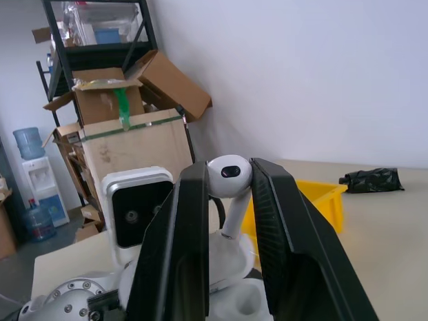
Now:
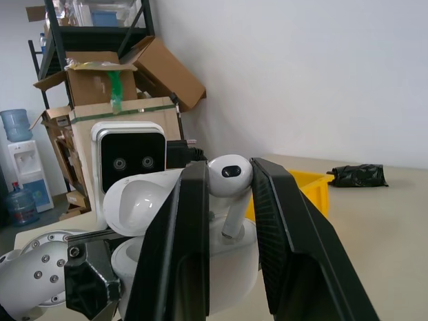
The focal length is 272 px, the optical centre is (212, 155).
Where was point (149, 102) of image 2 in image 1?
[156, 116]
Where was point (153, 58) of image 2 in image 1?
[157, 71]
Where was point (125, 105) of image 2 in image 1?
[132, 120]
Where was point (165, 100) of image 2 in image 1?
[171, 112]
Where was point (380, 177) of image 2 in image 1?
[395, 181]
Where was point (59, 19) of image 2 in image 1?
[64, 40]
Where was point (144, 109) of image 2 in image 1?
[151, 123]
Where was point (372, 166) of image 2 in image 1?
[386, 170]
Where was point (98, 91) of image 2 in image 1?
[105, 108]
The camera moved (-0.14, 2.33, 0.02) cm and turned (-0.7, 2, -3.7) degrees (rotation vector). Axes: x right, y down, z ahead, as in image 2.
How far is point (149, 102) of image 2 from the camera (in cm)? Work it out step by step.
Same point in image 1: (156, 116)
Lens distortion: small
Without the rotation = (156, 116) rotated by (0.7, -2, 3.7) degrees = (149, 108)
Disparity in y = 108 − 102 = 6 px, too small to triangulate
Depth by eye ≈ 107.6 cm
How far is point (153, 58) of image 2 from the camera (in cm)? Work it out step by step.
Same point in image 1: (157, 71)
Lens distortion: small
Without the rotation = (157, 71) rotated by (0.7, -2, 3.7) degrees = (153, 63)
Disparity in y = 63 − 58 = 5 px, too small to triangulate
Depth by eye ≈ 109.3 cm
